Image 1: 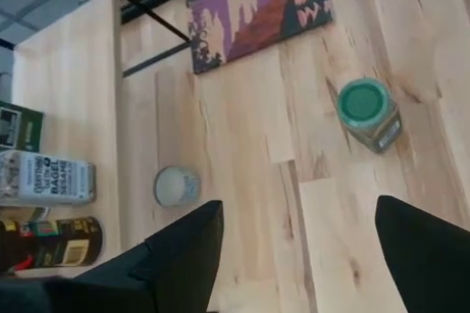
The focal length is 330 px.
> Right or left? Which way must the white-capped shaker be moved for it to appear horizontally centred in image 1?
right
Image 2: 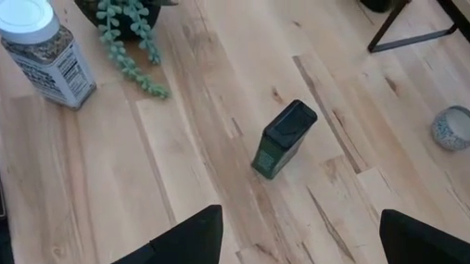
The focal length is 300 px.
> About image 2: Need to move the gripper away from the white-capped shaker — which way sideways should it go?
right
